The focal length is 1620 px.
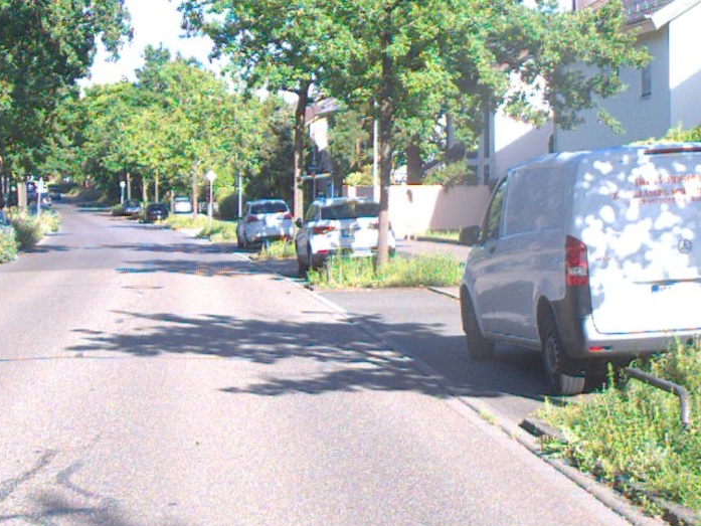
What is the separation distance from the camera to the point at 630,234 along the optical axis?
12.7 m

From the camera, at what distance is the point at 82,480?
902 centimetres

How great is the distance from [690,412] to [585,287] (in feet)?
9.93

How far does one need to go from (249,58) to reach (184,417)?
111 ft

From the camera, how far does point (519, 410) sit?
12.3 metres

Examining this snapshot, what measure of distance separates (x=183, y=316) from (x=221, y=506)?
13944 mm

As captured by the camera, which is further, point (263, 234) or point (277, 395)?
point (263, 234)

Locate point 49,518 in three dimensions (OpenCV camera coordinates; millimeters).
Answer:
(-1486, 1206, 8012)

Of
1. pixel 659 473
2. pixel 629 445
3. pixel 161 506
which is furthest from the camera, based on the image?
pixel 629 445

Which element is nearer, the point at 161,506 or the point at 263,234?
the point at 161,506

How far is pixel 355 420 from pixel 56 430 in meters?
2.13

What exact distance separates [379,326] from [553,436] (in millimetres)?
9707

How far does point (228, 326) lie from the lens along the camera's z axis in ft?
67.0

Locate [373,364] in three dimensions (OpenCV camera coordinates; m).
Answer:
(0.22, 0.94, 15.87)

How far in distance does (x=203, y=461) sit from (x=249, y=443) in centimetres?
89

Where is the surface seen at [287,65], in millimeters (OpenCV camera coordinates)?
(-1729, -5081, 43839)

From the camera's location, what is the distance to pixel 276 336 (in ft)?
61.8

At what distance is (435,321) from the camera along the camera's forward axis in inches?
833

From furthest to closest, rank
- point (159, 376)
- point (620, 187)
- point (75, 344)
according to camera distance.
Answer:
point (75, 344)
point (159, 376)
point (620, 187)

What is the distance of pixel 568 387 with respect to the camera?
13.1 metres

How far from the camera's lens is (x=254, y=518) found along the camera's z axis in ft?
26.1

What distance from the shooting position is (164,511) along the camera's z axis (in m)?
8.10

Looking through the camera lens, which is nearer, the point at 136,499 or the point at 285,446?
the point at 136,499
